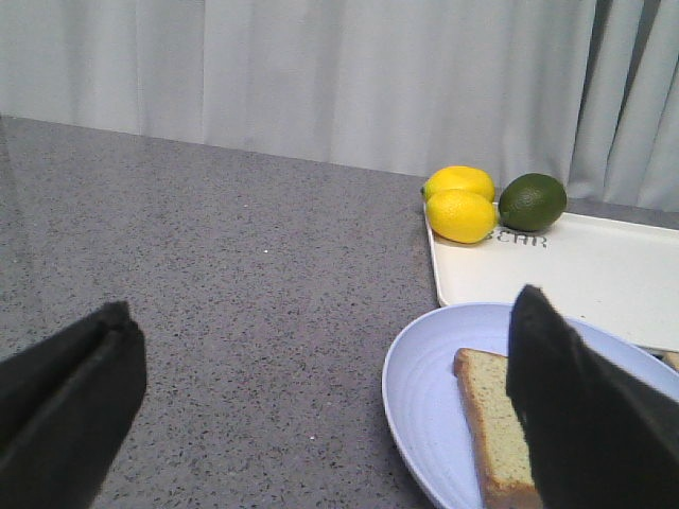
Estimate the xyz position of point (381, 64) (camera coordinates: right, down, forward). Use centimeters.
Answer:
(5.4, -22.0, 68.6)

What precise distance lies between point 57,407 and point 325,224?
19.86 inches

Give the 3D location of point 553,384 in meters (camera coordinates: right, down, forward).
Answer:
(0.035, 0.025, 0.087)

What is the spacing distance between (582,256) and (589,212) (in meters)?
0.159

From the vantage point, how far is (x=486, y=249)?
0.563 metres

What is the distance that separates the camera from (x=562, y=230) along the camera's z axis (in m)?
0.634

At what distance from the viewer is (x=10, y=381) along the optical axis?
67 millimetres

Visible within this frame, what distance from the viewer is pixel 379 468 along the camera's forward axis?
30.4 centimetres

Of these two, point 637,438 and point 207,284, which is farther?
point 207,284

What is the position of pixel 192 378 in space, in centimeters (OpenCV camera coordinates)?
(-9.8, 9.7, 34.6)

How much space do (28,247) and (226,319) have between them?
200 mm

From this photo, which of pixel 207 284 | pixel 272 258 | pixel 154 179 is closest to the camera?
pixel 207 284

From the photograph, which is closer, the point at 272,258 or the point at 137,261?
the point at 137,261

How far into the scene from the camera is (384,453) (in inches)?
12.34

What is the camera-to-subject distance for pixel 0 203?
52.3cm

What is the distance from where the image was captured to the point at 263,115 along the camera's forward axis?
0.725 meters

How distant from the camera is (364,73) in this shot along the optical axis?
69.4cm

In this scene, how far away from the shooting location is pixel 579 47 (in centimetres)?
64.9

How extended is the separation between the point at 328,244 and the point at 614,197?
0.471 metres

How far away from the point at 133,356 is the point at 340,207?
53.1 centimetres

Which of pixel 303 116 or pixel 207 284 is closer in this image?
pixel 207 284

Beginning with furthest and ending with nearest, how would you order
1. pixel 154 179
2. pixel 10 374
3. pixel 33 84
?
pixel 33 84 > pixel 154 179 > pixel 10 374
